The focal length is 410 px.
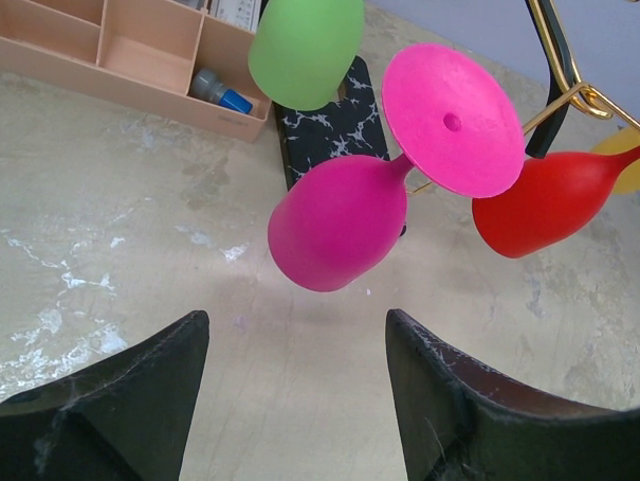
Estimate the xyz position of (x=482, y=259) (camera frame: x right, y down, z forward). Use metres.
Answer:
(0.223, 0.026, 0.561)

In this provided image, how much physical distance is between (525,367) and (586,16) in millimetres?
574

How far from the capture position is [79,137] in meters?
0.388

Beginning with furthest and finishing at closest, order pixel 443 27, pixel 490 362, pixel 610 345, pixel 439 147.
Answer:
pixel 443 27 > pixel 610 345 > pixel 490 362 > pixel 439 147

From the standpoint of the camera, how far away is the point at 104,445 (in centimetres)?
7.2

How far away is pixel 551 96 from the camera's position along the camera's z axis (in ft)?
0.813

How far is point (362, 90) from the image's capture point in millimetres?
546

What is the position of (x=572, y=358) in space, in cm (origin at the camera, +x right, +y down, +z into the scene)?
(35.6, 16.6, 57.1)

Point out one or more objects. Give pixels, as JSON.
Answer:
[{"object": "pink glass", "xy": [340, 219]}]

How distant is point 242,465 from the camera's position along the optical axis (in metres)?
0.350

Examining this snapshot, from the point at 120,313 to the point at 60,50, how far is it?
0.842ft

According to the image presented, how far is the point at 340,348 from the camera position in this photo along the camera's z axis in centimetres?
42.7

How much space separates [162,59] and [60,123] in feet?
0.392

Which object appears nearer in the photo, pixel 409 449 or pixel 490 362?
pixel 409 449

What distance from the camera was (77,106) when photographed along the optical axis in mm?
397

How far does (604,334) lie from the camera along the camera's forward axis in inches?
24.30

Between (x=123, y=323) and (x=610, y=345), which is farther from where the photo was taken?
(x=610, y=345)

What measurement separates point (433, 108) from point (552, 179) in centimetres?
20.8
